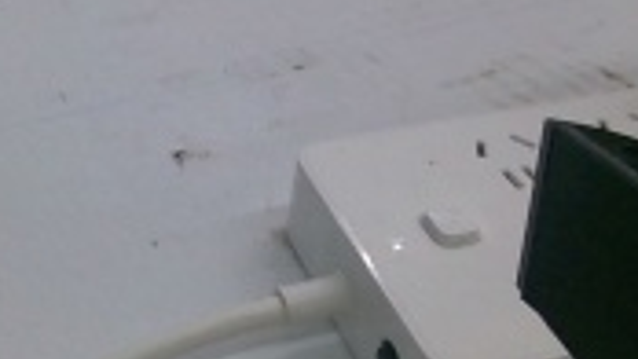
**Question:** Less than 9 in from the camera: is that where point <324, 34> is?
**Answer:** no

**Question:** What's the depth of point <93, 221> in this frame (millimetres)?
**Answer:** 241 mm

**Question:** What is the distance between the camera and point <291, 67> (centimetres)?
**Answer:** 32.4 cm

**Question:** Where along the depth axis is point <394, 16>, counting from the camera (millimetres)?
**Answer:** 368 mm

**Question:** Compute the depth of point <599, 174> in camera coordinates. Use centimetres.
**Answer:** 9.9 cm

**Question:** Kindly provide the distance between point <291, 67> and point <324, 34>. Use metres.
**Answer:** 0.033 m

